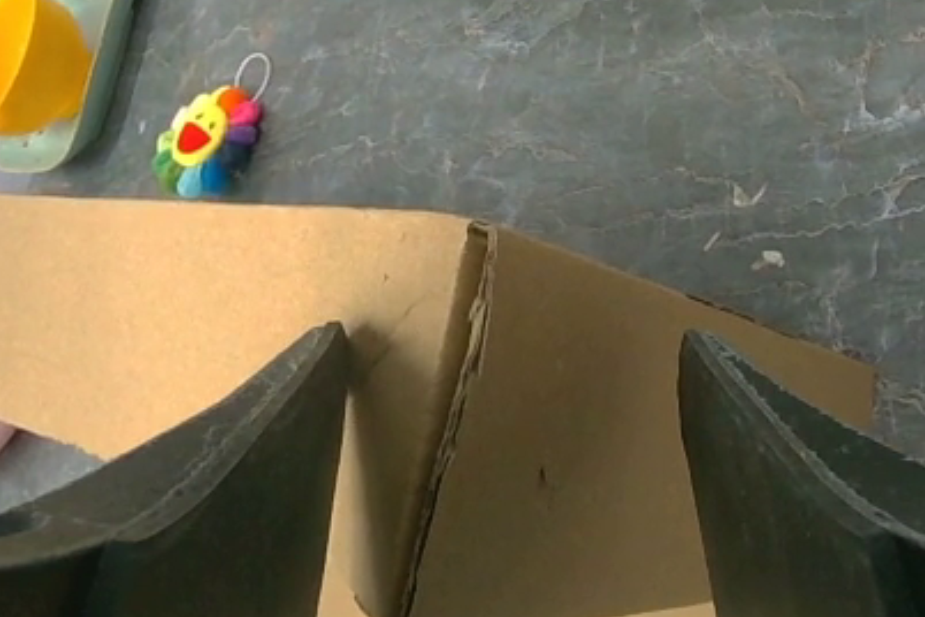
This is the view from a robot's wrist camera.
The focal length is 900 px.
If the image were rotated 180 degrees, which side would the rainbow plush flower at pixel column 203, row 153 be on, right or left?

right

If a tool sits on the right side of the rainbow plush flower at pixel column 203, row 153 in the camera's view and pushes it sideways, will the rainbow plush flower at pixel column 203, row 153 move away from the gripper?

yes

